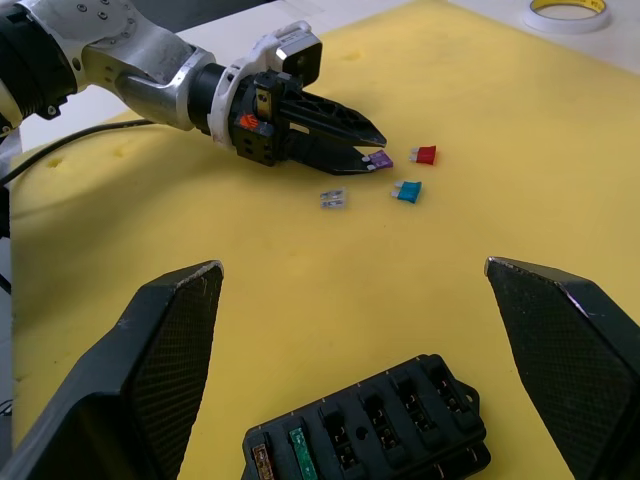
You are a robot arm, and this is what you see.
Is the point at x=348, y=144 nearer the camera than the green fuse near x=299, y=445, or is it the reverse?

The green fuse near x=299, y=445 sits closer.

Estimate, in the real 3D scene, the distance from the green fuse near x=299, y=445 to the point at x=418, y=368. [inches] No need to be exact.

Estimated: 2in.

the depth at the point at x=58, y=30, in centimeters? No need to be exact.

Close to 24cm.

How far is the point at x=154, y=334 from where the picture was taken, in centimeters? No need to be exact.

The depth is 6cm.

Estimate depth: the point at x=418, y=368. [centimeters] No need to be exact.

It's roughly 16cm from the lens.

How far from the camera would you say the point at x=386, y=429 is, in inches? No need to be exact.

The depth is 6in.

